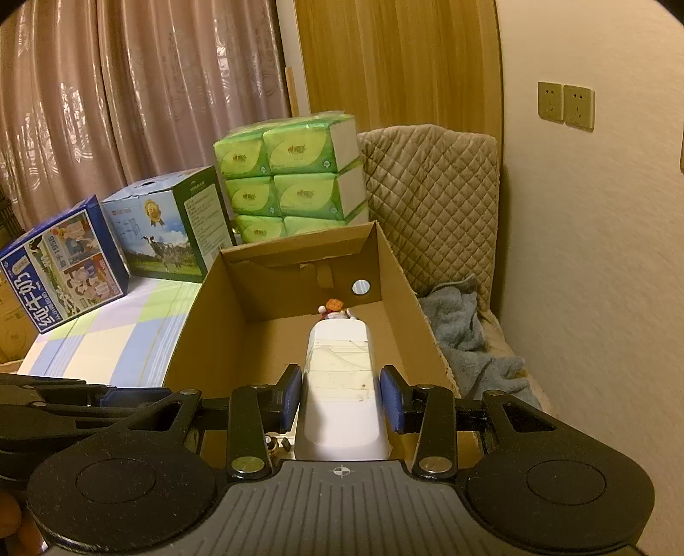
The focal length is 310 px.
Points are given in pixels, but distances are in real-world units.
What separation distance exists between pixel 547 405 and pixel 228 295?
70.1 centimetres

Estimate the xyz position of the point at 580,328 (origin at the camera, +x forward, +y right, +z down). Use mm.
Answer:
(585, 554, 75)

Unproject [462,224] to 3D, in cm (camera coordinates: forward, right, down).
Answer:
(74.0, 30.2, -17.8)

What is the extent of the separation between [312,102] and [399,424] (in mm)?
681

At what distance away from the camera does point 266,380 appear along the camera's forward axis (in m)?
0.377

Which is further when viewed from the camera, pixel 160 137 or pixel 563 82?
pixel 160 137

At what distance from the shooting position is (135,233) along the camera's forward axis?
56.1 cm

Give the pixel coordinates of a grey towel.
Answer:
(465,343)

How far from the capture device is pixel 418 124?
2.153 ft

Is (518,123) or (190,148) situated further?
(190,148)

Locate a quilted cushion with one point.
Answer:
[431, 193]

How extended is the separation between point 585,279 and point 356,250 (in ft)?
1.743

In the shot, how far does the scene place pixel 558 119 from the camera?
1.597 ft

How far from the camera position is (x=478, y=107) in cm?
64.7

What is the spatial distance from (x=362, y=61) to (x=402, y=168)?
0.866 ft

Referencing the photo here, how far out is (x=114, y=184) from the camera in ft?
4.172

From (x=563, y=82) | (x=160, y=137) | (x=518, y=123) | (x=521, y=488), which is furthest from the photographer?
(x=160, y=137)

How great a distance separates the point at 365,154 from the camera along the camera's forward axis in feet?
2.097

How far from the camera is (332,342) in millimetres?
160
